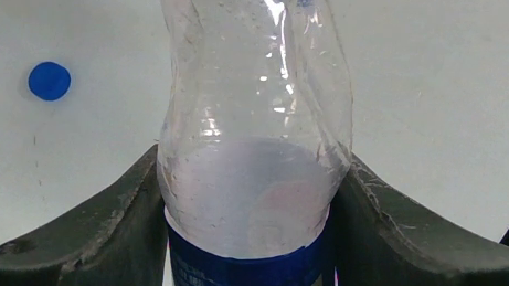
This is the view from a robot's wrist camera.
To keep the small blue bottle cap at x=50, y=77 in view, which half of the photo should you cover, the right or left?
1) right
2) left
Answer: 1) right
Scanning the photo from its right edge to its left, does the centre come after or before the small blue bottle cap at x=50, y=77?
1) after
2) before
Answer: 2) before
